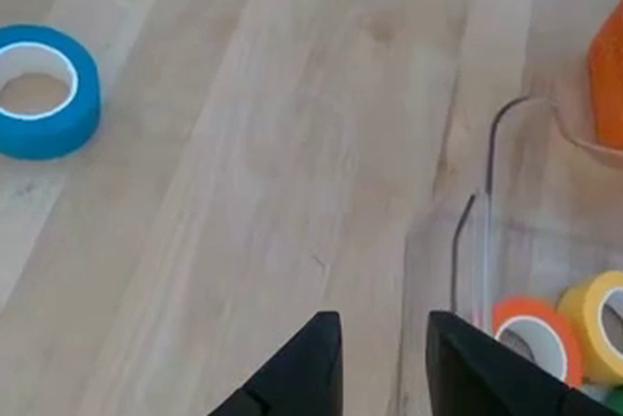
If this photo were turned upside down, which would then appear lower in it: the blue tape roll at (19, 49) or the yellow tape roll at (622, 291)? the blue tape roll
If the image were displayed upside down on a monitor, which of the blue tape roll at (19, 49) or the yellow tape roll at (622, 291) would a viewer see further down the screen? the blue tape roll
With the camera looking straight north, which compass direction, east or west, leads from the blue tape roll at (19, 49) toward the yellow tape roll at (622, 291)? east
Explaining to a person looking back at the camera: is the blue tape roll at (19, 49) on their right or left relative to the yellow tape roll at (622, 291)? right
